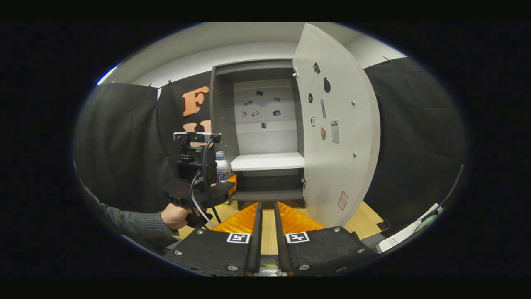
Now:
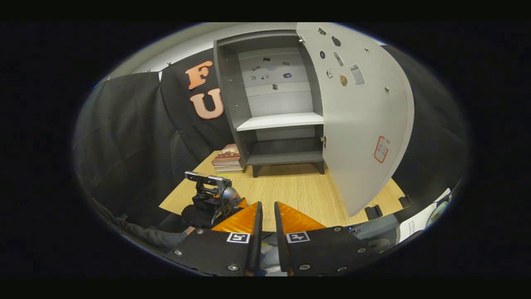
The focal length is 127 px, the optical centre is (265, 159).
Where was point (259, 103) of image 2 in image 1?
[247, 141]
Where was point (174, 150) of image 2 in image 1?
[163, 175]
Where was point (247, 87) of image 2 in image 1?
[237, 123]
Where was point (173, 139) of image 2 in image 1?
[163, 164]
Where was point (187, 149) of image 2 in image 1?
[175, 176]
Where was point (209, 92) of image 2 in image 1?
[201, 122]
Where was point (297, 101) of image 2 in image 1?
[283, 141]
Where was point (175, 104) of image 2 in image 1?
[168, 129]
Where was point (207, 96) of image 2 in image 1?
[199, 126]
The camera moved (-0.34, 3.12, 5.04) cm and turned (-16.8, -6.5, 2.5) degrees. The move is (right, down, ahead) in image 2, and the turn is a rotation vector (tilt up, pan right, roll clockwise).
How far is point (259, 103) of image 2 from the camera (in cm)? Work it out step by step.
Match in image 1: (247, 141)
Lens distortion: too large to triangulate
Depth ≈ 75.0 cm
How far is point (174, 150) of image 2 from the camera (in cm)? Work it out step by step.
Match in image 1: (163, 175)
Lens distortion: too large to triangulate
Depth ≈ 98.4 cm
